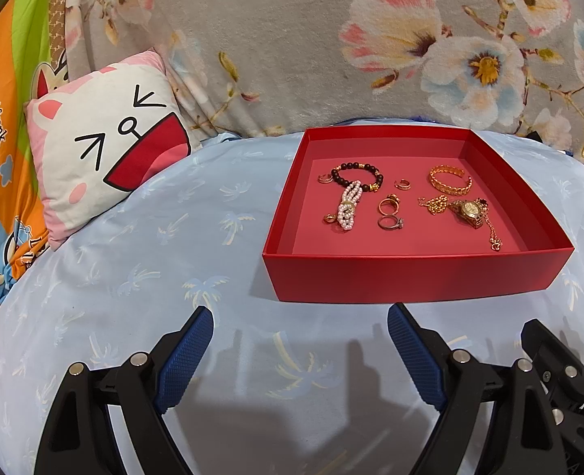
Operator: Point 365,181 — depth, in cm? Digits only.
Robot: 28.0
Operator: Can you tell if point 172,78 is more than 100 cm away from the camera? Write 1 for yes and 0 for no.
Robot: 0
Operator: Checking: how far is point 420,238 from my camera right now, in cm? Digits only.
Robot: 20.2
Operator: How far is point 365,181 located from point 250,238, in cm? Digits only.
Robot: 14.9
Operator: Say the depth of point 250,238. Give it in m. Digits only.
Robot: 0.242
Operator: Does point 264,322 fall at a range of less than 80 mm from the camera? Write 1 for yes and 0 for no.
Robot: 0
